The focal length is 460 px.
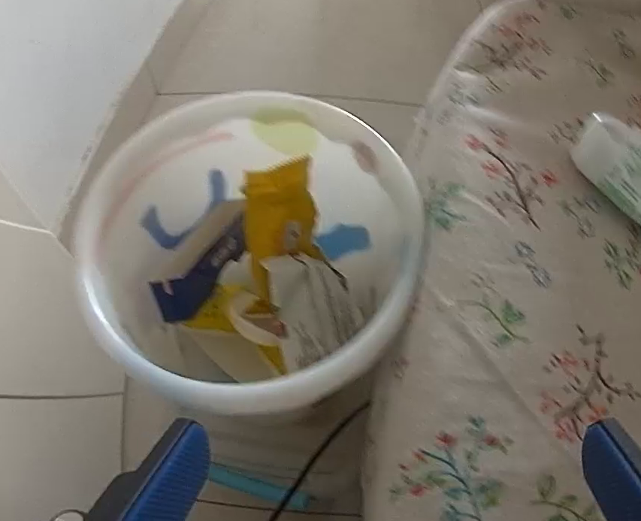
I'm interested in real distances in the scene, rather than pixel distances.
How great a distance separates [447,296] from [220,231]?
181 millimetres

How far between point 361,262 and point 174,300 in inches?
5.35

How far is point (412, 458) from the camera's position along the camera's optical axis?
0.553 ft

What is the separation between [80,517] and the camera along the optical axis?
69mm

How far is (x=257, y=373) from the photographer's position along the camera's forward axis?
1.186 feet

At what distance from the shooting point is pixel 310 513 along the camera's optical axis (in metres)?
0.428

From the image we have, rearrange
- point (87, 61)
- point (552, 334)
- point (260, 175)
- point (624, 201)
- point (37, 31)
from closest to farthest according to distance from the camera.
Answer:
point (552, 334) → point (624, 201) → point (260, 175) → point (37, 31) → point (87, 61)

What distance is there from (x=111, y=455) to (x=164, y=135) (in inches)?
13.63

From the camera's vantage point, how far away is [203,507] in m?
0.431

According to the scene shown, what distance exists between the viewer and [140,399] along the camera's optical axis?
19.17 inches

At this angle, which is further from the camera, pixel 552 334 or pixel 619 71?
pixel 619 71

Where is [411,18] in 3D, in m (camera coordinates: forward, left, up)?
(0.846, -0.168, 0.501)

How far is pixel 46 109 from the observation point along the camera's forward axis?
0.451 metres

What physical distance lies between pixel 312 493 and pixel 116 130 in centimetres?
55.3

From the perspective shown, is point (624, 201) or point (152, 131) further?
point (152, 131)

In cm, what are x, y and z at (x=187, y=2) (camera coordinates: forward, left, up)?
(77.2, 27.4, 49.6)

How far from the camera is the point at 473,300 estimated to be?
0.195 metres
